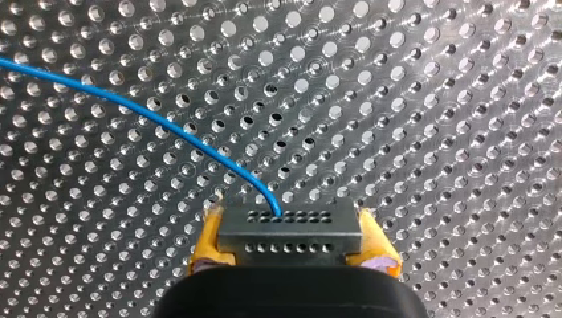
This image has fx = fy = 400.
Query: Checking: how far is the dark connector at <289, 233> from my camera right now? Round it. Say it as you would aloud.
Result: Five inches.
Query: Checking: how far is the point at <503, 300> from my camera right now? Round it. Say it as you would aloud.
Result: Thirteen inches.
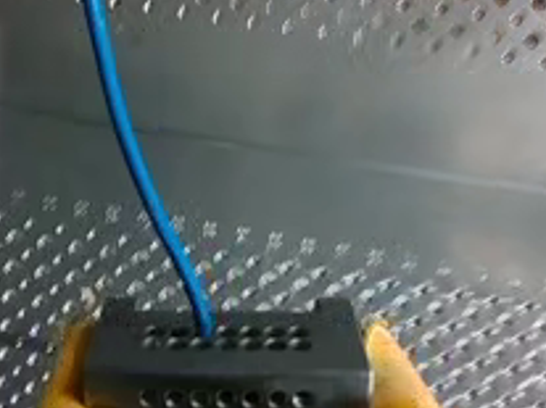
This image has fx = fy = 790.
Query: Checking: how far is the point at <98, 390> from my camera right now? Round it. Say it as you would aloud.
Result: Five inches.
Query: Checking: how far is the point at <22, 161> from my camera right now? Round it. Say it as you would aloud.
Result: Nineteen inches.
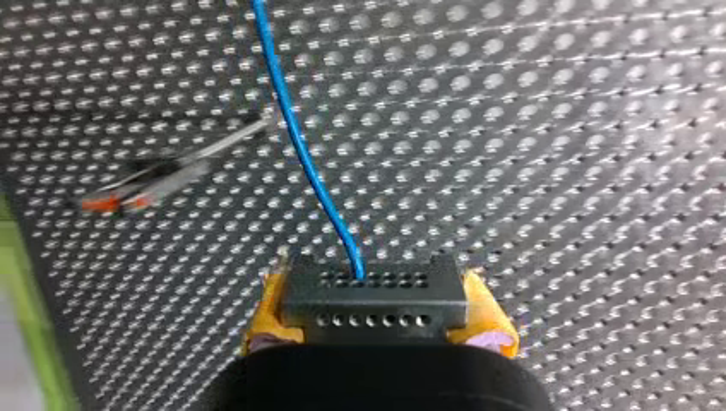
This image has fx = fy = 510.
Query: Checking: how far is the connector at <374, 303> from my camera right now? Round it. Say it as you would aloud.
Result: Five inches.
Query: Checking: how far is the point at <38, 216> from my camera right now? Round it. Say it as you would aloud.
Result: Eighteen inches.
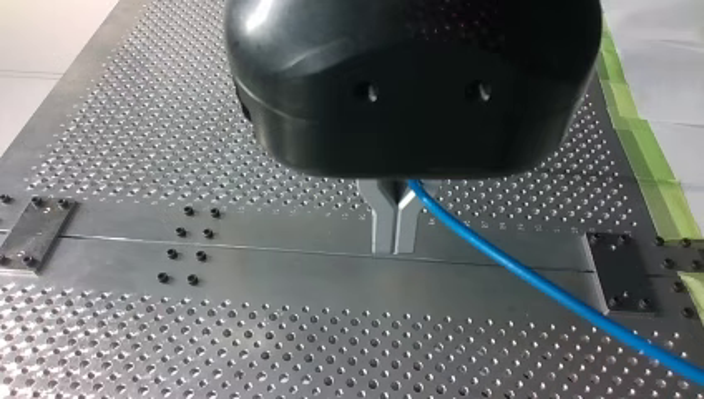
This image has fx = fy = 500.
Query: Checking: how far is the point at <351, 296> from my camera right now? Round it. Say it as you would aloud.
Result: Twenty inches.
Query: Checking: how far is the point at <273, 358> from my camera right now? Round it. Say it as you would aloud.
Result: Eighteen inches.
